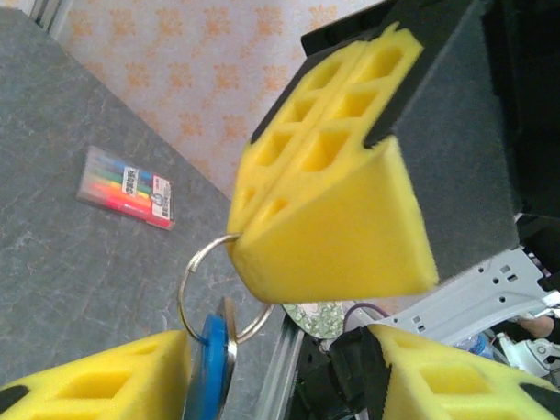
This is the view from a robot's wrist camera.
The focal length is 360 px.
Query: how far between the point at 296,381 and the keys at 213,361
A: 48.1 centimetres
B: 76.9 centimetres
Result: A
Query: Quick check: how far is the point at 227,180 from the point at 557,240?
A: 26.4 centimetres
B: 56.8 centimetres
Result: B
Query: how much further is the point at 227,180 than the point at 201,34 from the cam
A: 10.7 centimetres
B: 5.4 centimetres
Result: A
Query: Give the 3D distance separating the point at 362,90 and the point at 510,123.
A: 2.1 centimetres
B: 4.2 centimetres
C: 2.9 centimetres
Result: B
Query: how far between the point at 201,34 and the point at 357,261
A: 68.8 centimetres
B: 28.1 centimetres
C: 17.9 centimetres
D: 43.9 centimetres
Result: A
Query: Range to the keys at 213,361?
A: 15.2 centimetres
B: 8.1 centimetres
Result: B
